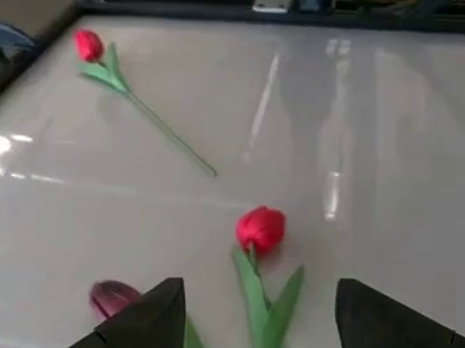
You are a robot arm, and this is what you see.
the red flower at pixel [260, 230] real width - 4 centimetres
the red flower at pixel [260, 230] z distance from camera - 34 centimetres
